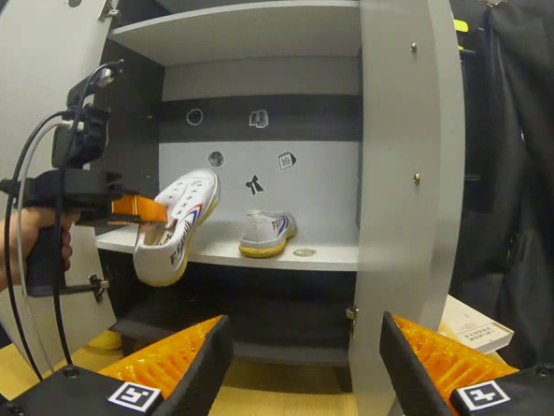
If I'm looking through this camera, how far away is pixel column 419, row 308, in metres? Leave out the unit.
0.15
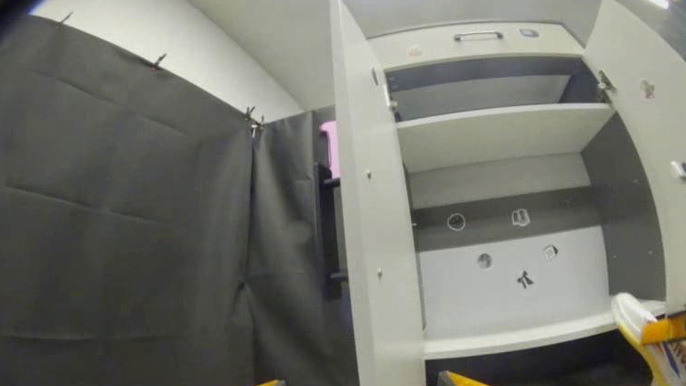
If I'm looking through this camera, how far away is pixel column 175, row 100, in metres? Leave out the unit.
1.13
